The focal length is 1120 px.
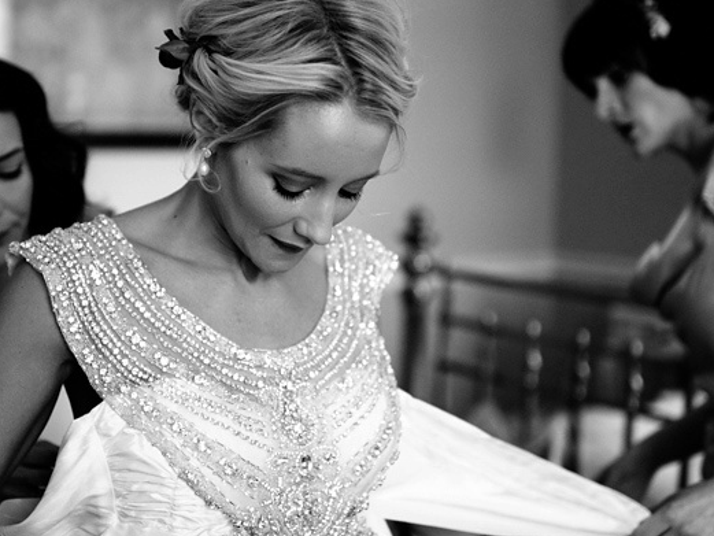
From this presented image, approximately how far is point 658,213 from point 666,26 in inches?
132

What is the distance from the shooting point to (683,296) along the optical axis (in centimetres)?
205

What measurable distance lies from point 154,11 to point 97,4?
0.25m

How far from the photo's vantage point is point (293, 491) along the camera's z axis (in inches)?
54.3

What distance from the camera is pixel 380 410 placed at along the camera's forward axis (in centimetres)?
150

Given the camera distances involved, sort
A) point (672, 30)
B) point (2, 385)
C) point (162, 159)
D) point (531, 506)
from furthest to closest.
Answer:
point (162, 159) → point (672, 30) → point (531, 506) → point (2, 385)

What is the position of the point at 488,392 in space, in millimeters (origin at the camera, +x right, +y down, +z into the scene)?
(601, 573, 5220)

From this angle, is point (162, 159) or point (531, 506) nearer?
point (531, 506)

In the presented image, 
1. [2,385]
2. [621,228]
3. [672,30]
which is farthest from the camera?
[621,228]

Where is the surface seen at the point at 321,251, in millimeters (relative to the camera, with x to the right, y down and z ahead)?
(-52, -24, 1621)

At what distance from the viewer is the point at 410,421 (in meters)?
1.64

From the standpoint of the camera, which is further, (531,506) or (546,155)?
(546,155)

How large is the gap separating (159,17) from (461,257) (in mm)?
1986

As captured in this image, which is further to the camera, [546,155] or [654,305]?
[546,155]

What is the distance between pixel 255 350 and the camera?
4.61ft

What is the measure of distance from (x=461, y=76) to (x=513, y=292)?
1116 millimetres

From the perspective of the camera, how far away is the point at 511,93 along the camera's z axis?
5.74 metres

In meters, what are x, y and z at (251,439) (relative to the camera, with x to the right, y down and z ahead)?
(-0.13, 0.21, 1.37)

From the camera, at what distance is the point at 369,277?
5.32ft

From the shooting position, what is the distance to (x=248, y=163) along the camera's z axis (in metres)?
1.31

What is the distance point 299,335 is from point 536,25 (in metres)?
4.59

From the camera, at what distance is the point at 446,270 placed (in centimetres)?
455

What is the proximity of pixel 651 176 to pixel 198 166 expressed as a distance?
430 centimetres
